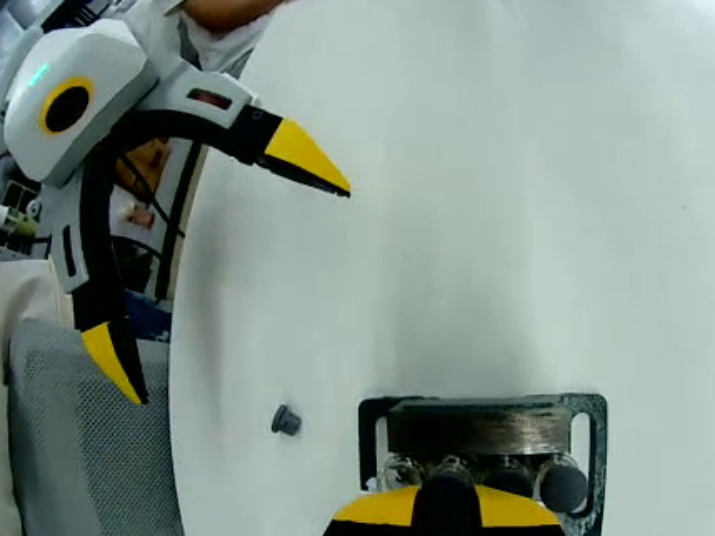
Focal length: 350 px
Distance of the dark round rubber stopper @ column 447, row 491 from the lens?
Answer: 98 mm
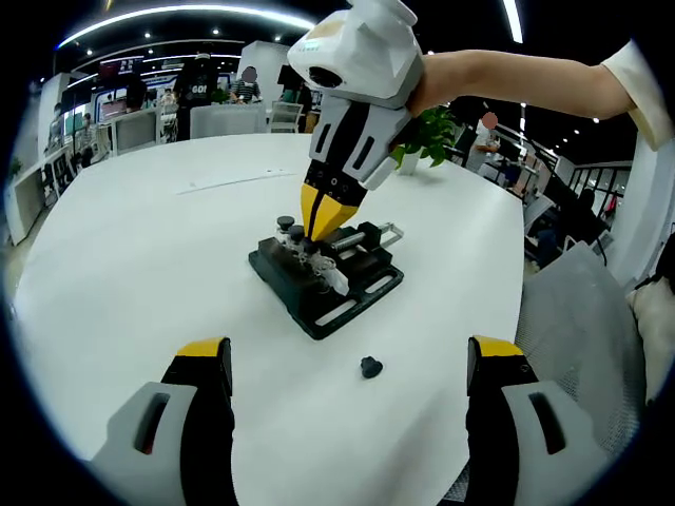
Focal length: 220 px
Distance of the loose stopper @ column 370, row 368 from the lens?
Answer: 162 mm
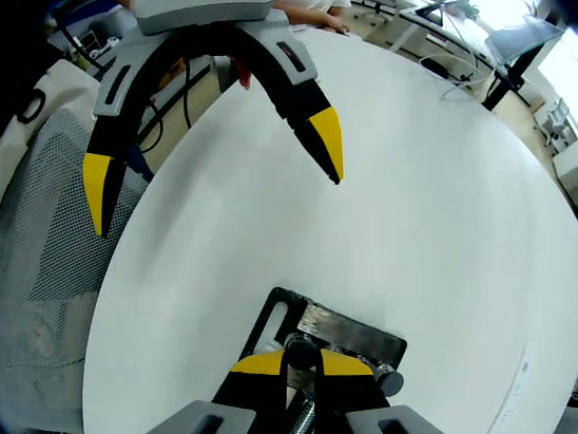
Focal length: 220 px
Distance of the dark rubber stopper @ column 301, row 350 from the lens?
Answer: 110 mm
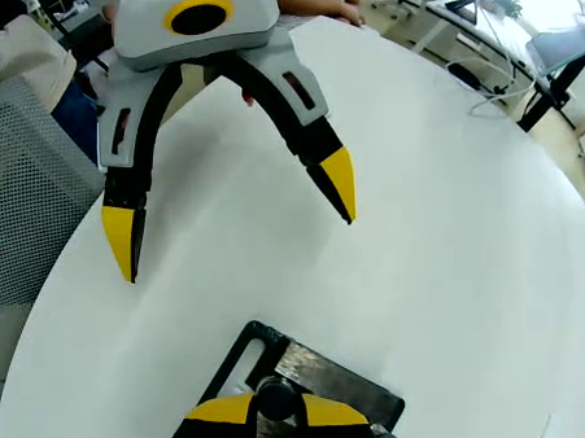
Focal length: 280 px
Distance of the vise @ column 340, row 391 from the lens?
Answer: 132 mm
